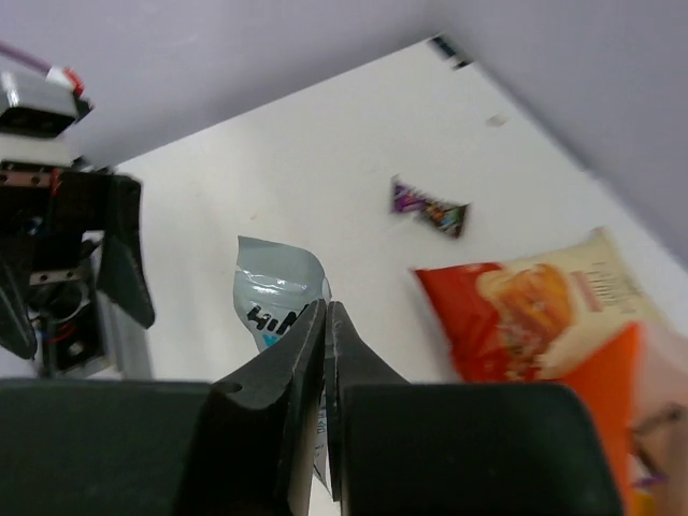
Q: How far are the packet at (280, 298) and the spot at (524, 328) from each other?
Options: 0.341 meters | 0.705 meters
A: 0.341 meters
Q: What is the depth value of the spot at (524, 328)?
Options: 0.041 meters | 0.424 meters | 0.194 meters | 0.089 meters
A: 0.424 meters
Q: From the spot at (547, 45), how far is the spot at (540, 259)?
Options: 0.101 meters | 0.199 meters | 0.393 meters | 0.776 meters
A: 0.393 meters
